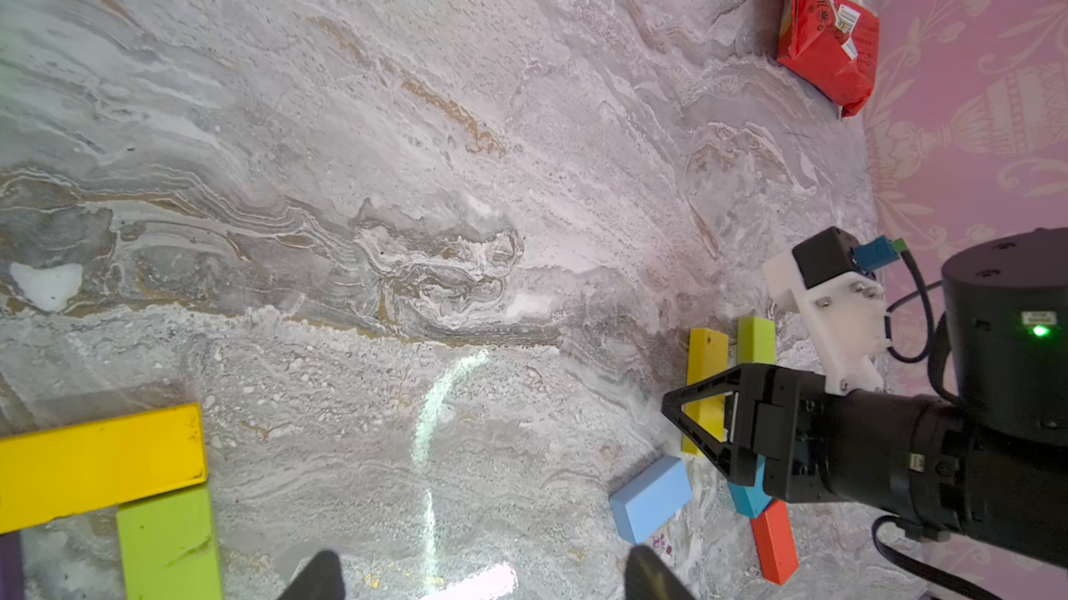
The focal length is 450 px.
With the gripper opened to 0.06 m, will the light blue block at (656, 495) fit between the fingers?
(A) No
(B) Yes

B

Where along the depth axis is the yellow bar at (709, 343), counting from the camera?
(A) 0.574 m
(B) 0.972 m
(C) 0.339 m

C

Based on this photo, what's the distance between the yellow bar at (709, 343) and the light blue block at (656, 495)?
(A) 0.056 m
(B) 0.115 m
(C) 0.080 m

B

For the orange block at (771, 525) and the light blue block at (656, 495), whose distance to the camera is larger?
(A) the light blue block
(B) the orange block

B

